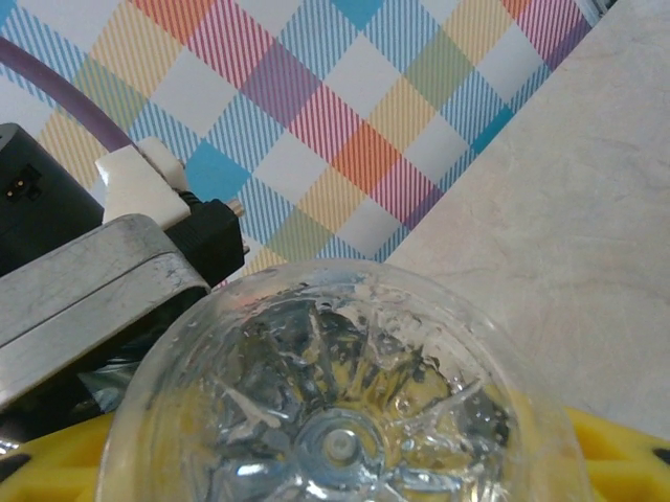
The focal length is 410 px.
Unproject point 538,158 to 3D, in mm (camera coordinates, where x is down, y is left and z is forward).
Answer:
(-123, -272, 533)

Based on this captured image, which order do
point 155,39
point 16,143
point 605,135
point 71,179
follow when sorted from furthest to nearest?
point 155,39 → point 605,135 → point 71,179 → point 16,143

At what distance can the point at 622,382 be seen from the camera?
0.32 m

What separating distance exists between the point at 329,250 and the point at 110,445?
2.152 ft

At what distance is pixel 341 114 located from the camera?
629mm

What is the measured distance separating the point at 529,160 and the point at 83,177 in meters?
0.61

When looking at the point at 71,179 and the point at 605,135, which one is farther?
the point at 605,135

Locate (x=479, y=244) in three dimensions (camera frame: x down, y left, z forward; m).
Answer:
(-0.011, -0.194, 0.532)

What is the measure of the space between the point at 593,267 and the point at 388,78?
0.40 m

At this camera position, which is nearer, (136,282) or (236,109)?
(136,282)

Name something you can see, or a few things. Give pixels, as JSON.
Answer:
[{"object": "clear bottle", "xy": [340, 418]}]

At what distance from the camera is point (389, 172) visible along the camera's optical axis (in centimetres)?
68.5

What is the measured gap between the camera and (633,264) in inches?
14.39

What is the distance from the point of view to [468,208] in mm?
588

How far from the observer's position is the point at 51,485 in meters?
0.06

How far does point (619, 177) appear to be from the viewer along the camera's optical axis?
42.5cm

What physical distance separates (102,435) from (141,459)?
0.043 ft

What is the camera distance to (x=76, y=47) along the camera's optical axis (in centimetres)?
51.7
